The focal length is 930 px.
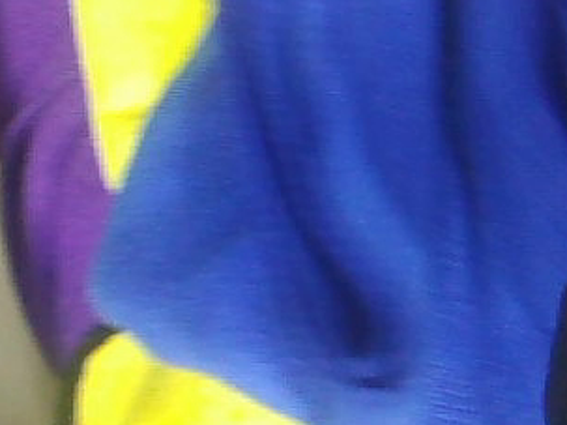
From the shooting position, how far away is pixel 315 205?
231mm

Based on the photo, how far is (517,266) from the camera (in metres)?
0.231

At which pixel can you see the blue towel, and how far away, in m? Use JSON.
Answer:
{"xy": [414, 128], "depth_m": 0.236}

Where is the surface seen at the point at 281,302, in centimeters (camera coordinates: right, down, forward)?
(-0.1, 2.1, 22.1)

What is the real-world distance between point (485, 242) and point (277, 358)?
0.057m

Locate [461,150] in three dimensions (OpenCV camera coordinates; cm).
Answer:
(4.4, -1.6, 23.9)

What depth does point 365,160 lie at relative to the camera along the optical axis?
0.754 feet

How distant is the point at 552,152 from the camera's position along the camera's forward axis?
0.238m

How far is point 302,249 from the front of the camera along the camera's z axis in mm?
227

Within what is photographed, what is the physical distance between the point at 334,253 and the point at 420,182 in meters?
0.027

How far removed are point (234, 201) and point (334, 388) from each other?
48 mm

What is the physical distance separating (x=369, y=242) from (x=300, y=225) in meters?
0.017

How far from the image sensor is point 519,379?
229mm

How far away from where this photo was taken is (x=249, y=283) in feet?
0.721

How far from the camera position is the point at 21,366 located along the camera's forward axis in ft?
1.206
